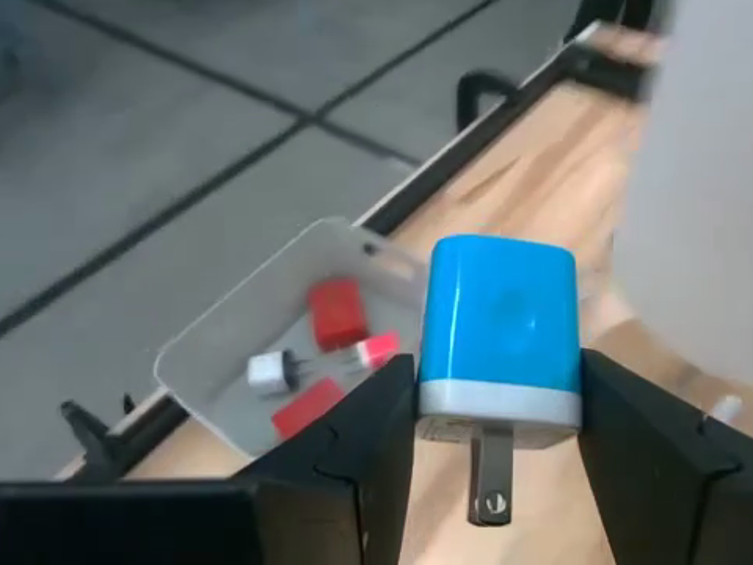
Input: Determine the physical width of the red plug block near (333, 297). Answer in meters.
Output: Somewhere near 0.048 meters.
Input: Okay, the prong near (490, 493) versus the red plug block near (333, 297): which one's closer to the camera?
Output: The prong, it seems.
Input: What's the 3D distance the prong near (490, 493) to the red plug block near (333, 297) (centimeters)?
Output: Somewhere around 39.8 centimeters.
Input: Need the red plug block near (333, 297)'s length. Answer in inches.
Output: I make the red plug block near (333, 297) about 2.6 inches.
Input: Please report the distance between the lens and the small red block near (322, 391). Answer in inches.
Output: Around 15.7 inches.
